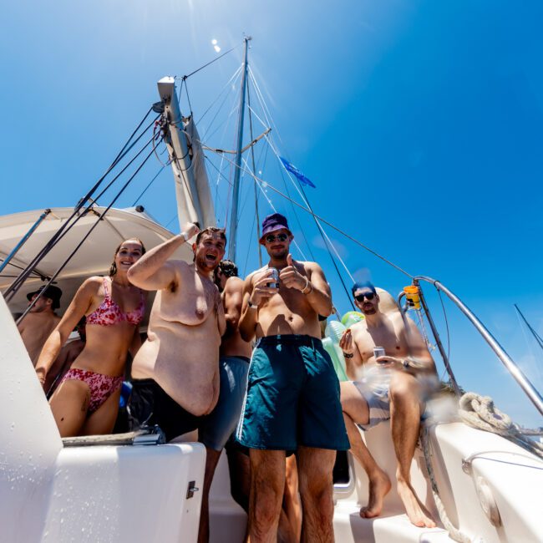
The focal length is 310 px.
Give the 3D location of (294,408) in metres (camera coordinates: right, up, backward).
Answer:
(0.11, -0.68, -1.52)

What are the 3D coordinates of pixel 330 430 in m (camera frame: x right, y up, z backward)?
(0.29, -0.78, -1.50)

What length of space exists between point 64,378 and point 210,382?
83cm

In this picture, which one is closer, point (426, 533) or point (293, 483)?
point (426, 533)

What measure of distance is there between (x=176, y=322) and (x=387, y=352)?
6.46ft

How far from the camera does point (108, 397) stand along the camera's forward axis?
170 cm

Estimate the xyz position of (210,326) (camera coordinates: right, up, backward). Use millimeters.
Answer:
(-315, -284, -1589)

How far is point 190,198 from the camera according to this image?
23.9 feet

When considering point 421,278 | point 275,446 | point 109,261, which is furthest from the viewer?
point 109,261

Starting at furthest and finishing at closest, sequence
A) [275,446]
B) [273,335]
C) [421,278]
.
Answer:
[421,278] > [273,335] > [275,446]

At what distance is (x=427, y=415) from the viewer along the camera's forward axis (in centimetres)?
204

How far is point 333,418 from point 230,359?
0.76 m

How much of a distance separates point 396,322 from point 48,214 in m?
3.23

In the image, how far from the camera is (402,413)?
2004 millimetres

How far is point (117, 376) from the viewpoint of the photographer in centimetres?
178

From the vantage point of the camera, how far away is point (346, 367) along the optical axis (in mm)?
2805

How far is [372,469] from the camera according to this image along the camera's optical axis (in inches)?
81.0

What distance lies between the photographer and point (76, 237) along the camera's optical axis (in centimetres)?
318

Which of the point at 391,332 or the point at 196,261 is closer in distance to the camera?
the point at 196,261

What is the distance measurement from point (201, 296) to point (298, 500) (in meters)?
1.44

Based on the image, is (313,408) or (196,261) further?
(196,261)

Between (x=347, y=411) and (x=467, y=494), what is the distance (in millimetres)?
829

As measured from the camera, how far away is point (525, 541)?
3.23ft
